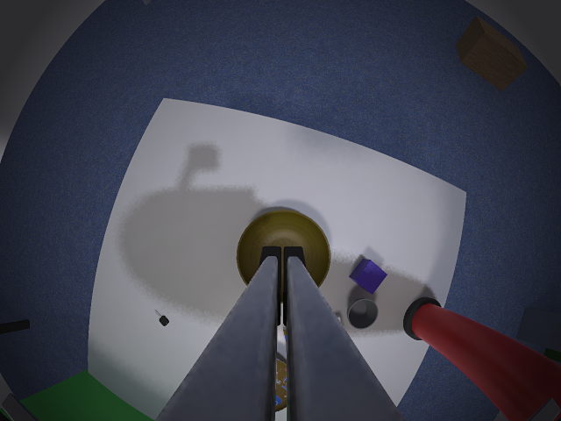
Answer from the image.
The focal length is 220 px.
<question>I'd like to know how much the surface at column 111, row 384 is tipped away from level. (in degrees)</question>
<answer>1</answer>
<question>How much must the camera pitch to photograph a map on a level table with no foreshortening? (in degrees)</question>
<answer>10</answer>
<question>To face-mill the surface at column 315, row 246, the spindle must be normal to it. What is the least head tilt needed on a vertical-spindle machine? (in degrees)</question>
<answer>43</answer>
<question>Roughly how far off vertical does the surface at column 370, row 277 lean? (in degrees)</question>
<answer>90</answer>
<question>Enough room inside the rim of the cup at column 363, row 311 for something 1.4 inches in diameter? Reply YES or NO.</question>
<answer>YES</answer>
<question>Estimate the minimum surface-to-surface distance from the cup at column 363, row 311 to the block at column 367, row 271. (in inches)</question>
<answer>0.4</answer>
